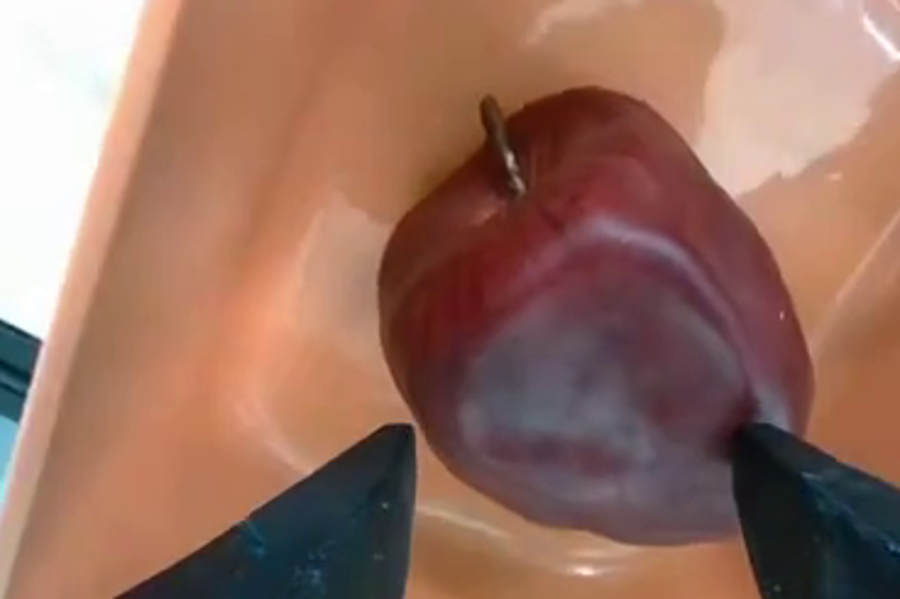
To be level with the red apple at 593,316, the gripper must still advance 0.007 m.
